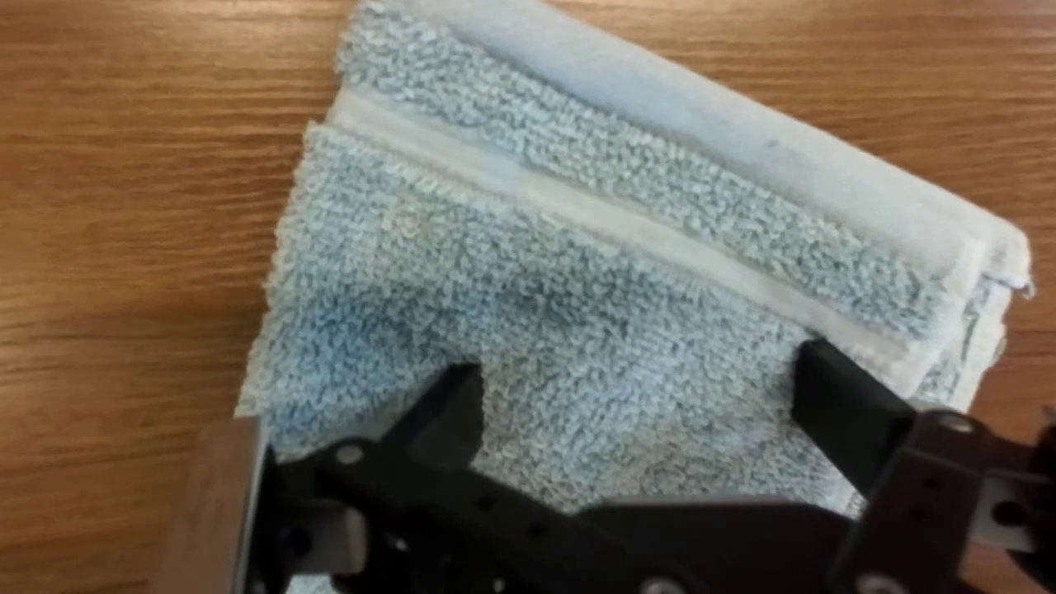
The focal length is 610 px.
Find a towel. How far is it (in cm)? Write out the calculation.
Pixel: (573, 223)
Edge pixels: (289, 202), (994, 360)
Size in pixels = √((994 - 289)² + (360 - 202)²) = 722 px
True size ≈ 18.2 cm
Distance = focal length × true size / size in pixels = 610 × 18.2 / 722 = 15.4 cm
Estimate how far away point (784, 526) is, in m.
0.089
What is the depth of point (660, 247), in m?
0.145
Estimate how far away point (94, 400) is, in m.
0.156
